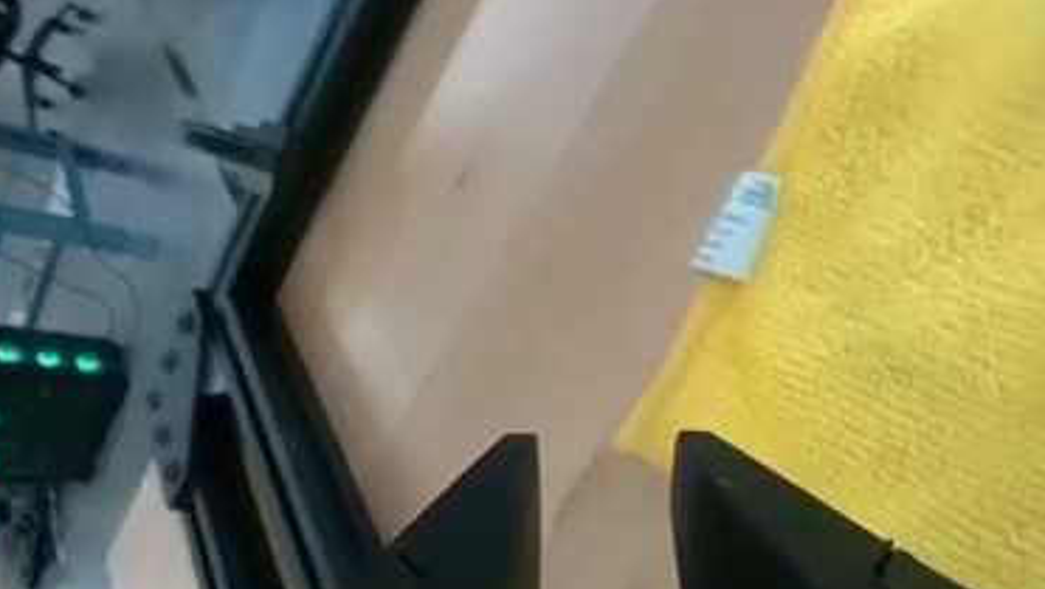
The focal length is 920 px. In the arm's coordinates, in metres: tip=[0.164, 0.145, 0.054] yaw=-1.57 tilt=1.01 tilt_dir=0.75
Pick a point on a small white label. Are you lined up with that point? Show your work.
Small white label: pixel (736, 226)
Spot straight below the gripper: (864, 524)
Gap right in the picture: about -0.012 m
Gap up in the picture: about 0.055 m
Picture right, in the arm's axes = (cos(yaw), sin(yaw)) = (cos(-1.57), sin(-1.57)) = (0.001, -1.000)
Picture up, in the arm's axes = (-sin(yaw), cos(yaw)) = (1.000, 0.001)
Move = gap right * picture right + gap up * picture up = -0.012 * (0.001, -1.000) + 0.055 * (1.000, 0.001) = (0.055, 0.012) m
New position = tip + move = (0.164, 0.145) + (0.055, 0.012) = (0.219, 0.157) m
Length of the move = sqrt(0.055^2 + 0.012^2) = 0.056 m
Lined up (within 0.02 m)? 0.056 >= 0.02, so no
